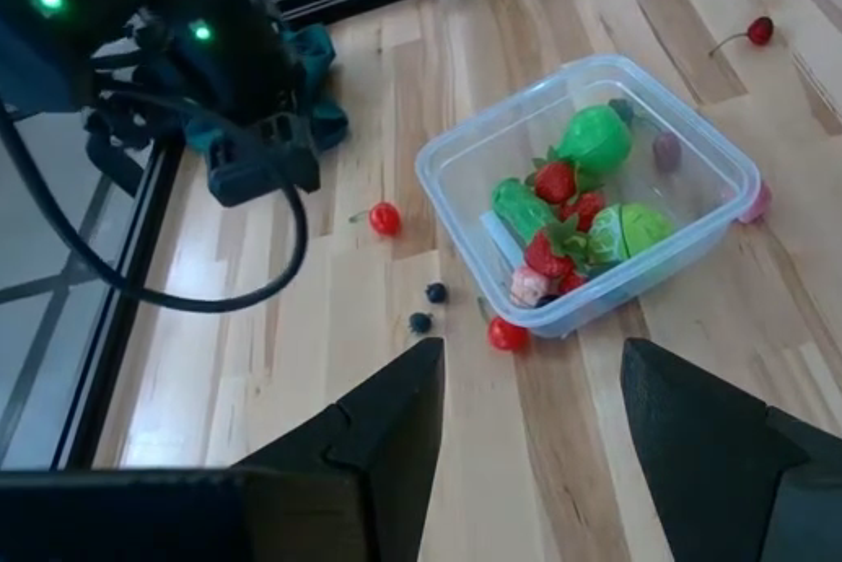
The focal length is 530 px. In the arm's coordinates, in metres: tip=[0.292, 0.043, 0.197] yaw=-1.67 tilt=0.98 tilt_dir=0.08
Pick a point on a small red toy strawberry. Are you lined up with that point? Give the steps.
Small red toy strawberry: at (583, 206)
Spot straight below the gripper: (619, 529)
Error right in the picture ≈ 0.003 m
Error up in the picture ≈ 0.195 m
Picture right, in the arm's axes = (cos(yaw), sin(yaw)) = (cos(-1.67), sin(-1.67)) = (-0.099, -0.995)
Picture up, in the arm's axes = (-sin(yaw), cos(yaw)) = (0.995, -0.099)
Move = error right * picture right + error up * picture up = 0.003 * (-0.099, -0.995) + 0.195 * (0.995, -0.099) = (0.194, -0.022) m
New position = tip + move = (0.292, 0.043) + (0.194, -0.022) = (0.486, 0.021) m
Length of the move = sqrt(0.194^2 + (-0.022)^2) = 0.195 m
Lined up (within 0.02 m)? 0.195 >= 0.02, so no
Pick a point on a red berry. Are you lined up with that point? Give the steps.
Red berry: at (515, 341)
Spot straight below the gripper: (619, 529)
Error right in the picture ≈ -0.050 m
Error up in the picture ≈ 0.109 m
Picture right, in the arm's axes = (cos(yaw), sin(yaw)) = (cos(-1.67), sin(-1.67)) = (-0.099, -0.995)
Picture up, in the arm's axes = (-sin(yaw), cos(yaw)) = (0.995, -0.099)
Move = error right * picture right + error up * picture up = -0.050 * (-0.099, -0.995) + 0.109 * (0.995, -0.099) = (0.113, 0.039) m
New position = tip + move = (0.292, 0.043) + (0.113, 0.039) = (0.405, 0.082) m
Length of the move = sqrt(0.113^2 + 0.039^2) = 0.120 m
Lined up (within 0.02 m)? 0.120 >= 0.02, so no
